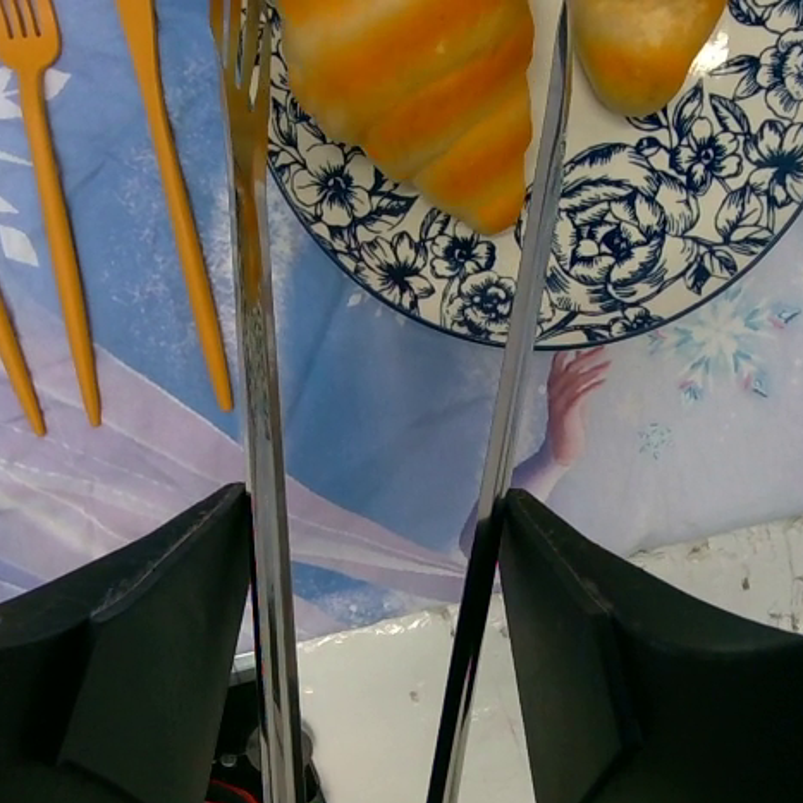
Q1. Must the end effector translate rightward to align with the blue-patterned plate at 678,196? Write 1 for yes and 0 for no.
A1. 1

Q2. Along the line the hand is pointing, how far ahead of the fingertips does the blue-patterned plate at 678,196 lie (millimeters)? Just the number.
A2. 145

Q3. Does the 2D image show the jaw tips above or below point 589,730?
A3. above

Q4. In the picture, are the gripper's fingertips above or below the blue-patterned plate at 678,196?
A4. below

